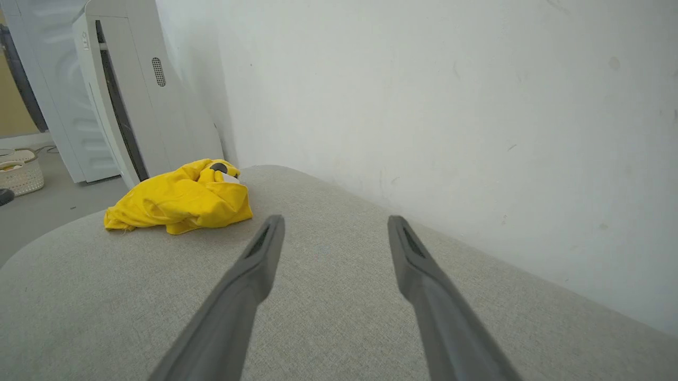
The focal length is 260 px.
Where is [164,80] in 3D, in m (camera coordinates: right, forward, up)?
(-0.561, 0.839, 0.357)

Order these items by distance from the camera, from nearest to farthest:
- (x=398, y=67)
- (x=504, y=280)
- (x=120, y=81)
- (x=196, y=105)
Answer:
1. (x=504, y=280)
2. (x=398, y=67)
3. (x=120, y=81)
4. (x=196, y=105)

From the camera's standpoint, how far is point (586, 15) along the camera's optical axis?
0.313 meters

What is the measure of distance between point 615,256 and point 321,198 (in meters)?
0.461

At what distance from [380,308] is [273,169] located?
44.1cm

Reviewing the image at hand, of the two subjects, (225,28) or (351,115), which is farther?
(225,28)

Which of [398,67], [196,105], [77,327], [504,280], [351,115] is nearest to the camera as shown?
[77,327]

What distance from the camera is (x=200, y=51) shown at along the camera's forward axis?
1.041 m

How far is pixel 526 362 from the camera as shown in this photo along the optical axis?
0.719 feet

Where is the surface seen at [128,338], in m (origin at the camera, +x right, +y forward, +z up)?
(-0.186, 0.226, -0.133)

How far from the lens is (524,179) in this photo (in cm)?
42.0

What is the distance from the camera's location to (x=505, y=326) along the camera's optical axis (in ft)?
0.825

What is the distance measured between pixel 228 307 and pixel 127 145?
1.052 metres

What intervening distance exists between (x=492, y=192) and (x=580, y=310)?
0.220m

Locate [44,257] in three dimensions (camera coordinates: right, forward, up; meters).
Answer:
(-0.393, 0.332, -0.091)

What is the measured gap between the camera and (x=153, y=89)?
82.6 cm

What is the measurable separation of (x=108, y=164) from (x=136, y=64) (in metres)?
0.932

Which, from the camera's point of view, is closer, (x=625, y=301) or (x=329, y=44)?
(x=625, y=301)

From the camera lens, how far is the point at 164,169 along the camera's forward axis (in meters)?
0.947

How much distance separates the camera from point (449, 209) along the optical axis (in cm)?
52.7

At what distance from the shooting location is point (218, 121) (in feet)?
3.763

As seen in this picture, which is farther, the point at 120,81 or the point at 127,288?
the point at 120,81

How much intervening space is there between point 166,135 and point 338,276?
2.978ft
